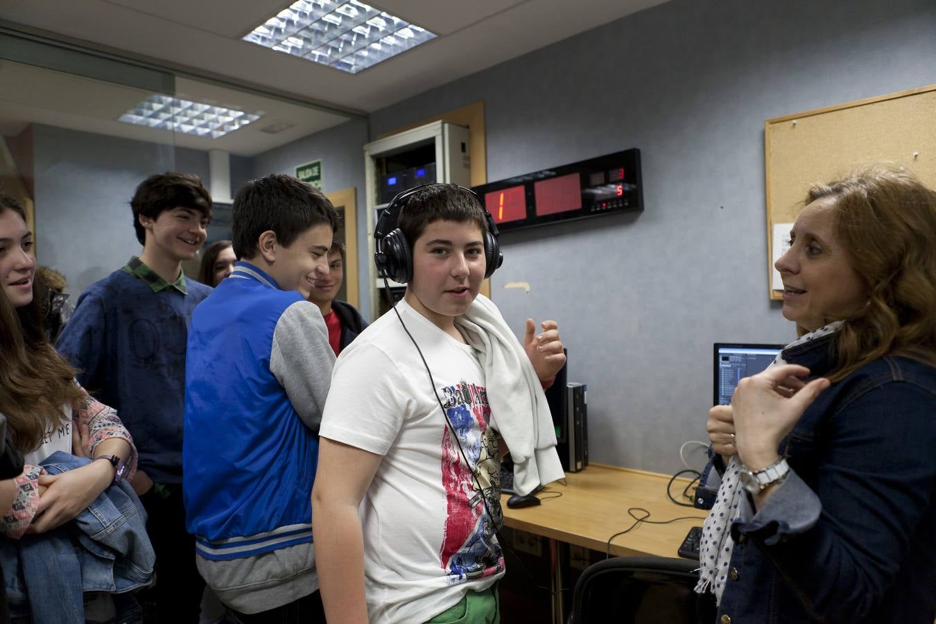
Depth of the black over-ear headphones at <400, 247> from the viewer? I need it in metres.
~1.101m
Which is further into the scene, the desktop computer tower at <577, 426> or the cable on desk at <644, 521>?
The desktop computer tower
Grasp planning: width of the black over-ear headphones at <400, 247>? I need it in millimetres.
~194mm
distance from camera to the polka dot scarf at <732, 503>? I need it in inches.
~40.3in
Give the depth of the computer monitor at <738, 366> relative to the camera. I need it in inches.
~73.4in
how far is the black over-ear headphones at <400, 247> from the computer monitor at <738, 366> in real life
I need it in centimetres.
~113.8cm
